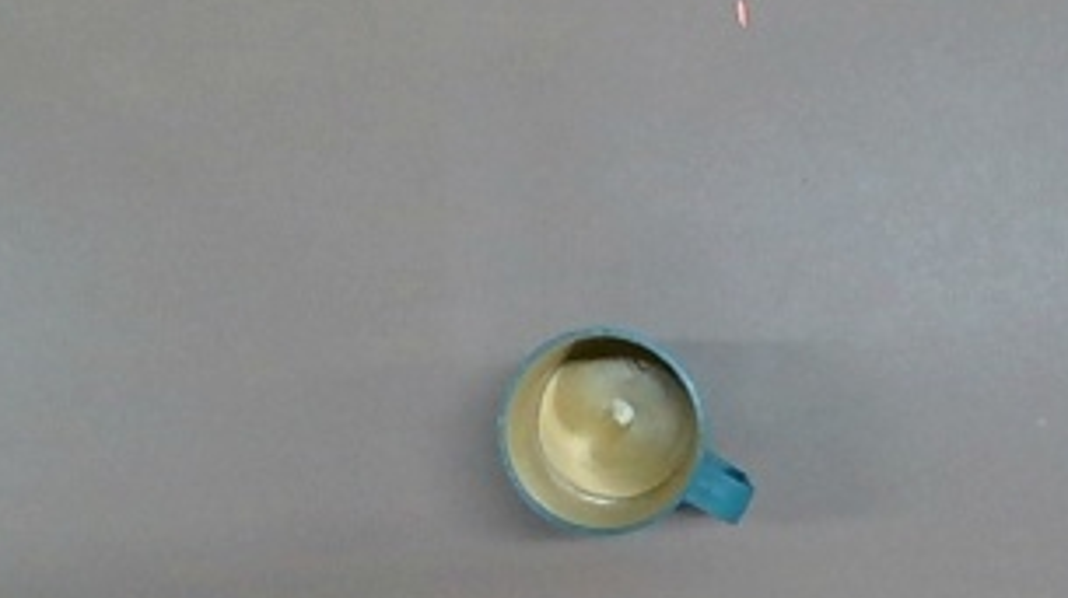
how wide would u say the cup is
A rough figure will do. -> 4 in
